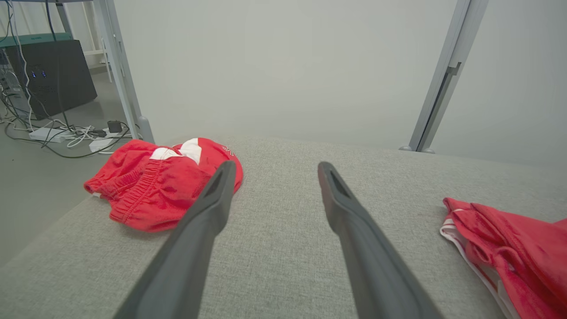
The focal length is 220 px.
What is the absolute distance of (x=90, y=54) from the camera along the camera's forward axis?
2.600m

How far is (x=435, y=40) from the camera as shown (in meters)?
0.549

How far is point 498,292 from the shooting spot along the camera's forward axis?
0.551ft

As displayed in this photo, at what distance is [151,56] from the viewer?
72.3 cm

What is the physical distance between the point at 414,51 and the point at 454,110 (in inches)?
8.58

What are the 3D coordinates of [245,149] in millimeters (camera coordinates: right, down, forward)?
(-67, -8, 395)

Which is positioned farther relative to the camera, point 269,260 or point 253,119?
point 253,119

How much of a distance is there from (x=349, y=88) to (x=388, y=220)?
1.626 ft

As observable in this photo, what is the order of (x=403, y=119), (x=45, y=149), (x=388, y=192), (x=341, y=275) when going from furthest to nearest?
(x=45, y=149) > (x=403, y=119) > (x=388, y=192) > (x=341, y=275)

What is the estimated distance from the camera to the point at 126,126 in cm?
127.6

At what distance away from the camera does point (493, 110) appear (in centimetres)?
59.7

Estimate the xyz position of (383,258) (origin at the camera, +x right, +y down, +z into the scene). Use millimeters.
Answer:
(28, 29, 60)

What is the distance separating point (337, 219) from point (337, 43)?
24.83 inches

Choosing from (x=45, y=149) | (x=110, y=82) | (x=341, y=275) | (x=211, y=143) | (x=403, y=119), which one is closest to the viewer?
(x=341, y=275)

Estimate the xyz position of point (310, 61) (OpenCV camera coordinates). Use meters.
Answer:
(0.081, -0.271, 0.635)

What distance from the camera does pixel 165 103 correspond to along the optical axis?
0.804 m

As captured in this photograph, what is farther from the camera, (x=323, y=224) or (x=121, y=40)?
(x=121, y=40)

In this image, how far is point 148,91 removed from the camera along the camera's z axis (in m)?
0.794

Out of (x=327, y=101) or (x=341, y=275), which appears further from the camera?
(x=327, y=101)

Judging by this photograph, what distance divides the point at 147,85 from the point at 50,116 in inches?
50.03

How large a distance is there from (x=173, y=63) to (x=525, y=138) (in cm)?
112.3

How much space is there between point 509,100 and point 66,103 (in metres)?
2.407

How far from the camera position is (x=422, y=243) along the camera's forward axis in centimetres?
21.8
